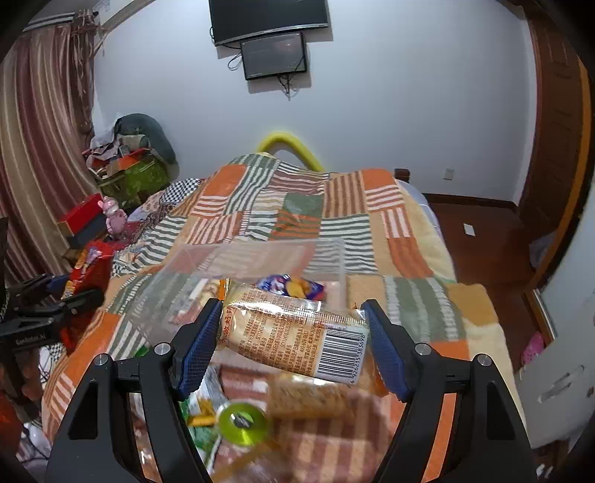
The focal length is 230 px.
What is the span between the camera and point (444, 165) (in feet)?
4.434

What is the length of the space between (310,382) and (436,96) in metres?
1.712

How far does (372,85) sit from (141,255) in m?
1.512

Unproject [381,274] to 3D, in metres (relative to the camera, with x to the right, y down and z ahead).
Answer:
(0.147, 0.044, 0.350)

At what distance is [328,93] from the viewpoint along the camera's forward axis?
1207 mm

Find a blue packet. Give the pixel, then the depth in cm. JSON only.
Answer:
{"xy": [290, 286], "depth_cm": 26.8}

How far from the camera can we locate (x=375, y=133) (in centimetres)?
132.9

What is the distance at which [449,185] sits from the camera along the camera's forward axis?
143.9 cm

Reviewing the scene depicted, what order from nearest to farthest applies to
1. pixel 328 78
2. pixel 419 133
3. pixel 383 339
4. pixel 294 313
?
pixel 383 339, pixel 294 313, pixel 328 78, pixel 419 133

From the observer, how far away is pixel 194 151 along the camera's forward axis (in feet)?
5.103

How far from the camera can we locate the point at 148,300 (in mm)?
335

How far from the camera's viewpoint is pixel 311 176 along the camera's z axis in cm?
81.0

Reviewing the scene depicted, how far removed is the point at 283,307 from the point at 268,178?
0.717 m

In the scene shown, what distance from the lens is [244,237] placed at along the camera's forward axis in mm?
529

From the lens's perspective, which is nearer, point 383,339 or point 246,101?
point 383,339

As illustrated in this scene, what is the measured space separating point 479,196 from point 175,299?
2.150 meters

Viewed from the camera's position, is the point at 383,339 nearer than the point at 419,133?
Yes

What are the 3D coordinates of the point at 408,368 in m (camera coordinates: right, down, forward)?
(0.041, 0.042, 0.064)
